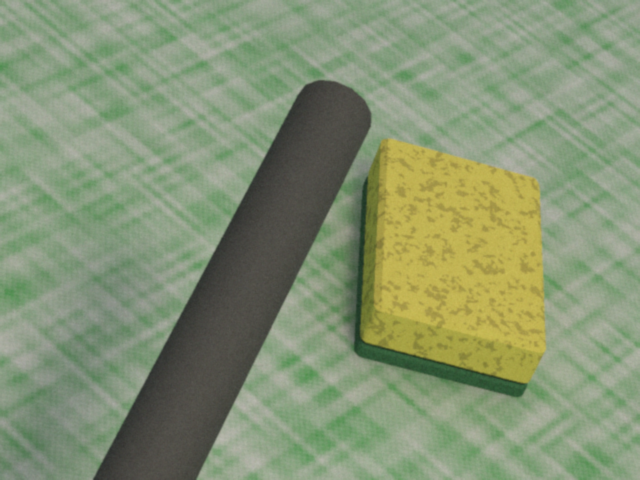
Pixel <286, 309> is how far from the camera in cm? 78.3
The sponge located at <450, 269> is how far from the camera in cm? 78.5
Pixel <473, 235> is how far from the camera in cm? 80.2
